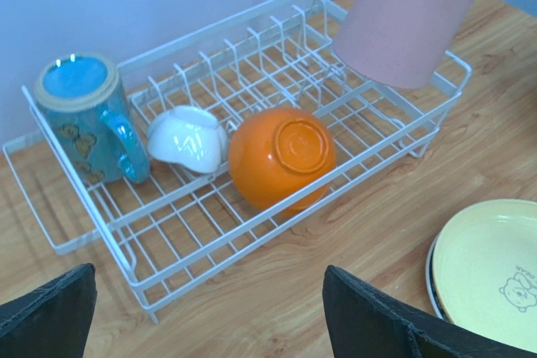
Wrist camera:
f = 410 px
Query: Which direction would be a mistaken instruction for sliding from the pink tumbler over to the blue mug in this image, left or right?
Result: right
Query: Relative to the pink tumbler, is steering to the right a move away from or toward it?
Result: toward
